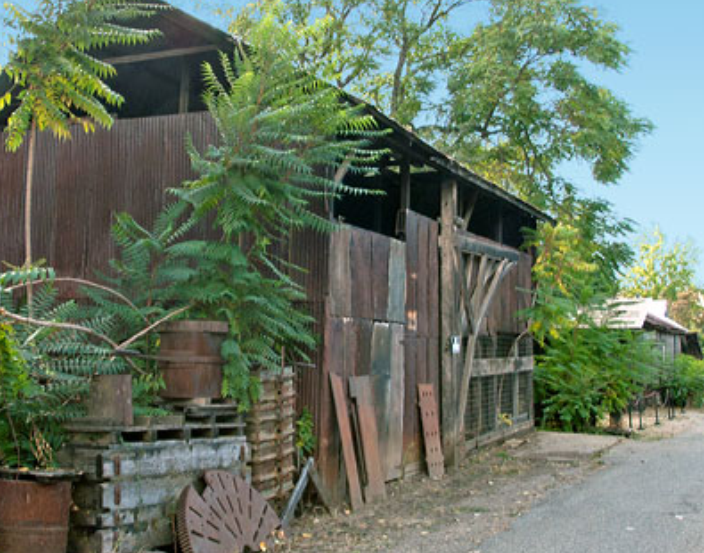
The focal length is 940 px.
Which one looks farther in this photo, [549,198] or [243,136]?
[549,198]

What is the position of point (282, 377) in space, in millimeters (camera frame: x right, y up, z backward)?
(-739, -1069, -10028)

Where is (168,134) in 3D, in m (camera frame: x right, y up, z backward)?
(-2.22, 1.72, -11.29)

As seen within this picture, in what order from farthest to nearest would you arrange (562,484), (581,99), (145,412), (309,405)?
(581,99)
(562,484)
(309,405)
(145,412)

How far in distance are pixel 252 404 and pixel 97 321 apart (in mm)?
1769

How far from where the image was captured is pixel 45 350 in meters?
8.09

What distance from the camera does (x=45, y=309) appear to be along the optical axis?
8.99 metres

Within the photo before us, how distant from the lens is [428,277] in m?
14.3

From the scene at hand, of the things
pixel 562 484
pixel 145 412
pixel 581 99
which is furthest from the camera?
pixel 581 99

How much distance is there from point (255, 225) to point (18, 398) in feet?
9.33

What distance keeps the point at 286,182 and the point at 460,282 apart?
639 cm

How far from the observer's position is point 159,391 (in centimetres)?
859

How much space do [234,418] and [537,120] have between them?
68.6 feet

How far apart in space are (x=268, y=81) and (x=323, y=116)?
2.25 ft

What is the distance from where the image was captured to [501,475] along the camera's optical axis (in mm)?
14205

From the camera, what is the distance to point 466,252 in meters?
15.6

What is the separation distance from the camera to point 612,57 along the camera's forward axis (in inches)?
1082

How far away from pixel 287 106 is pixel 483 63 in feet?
62.6

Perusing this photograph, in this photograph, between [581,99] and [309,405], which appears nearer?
[309,405]

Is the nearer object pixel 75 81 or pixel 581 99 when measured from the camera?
pixel 75 81

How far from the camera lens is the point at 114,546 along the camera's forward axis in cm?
753

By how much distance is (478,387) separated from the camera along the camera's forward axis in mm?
16485

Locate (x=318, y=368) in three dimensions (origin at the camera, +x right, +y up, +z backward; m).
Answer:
(-0.39, -1.06, -10.93)
